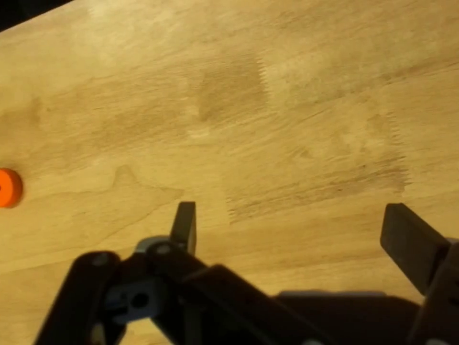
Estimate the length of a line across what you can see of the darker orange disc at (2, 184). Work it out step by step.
Physical size ≈ 3.6 cm
Edges: (2, 168), (2, 207)
Size in pixels = 207 - 168 = 39 px
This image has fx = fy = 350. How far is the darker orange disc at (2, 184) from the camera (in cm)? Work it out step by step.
Distance = focal length · physical size / size in pixels = 350 · 3.6 / 39 = 32.3 cm
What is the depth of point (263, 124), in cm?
27.1
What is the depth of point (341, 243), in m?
0.26
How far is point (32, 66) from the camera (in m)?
0.33
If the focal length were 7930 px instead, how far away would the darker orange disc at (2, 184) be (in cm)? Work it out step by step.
Distance = focal length · physical size / size in pixels = 7930 · 3.6 / 39 = 732.0 cm
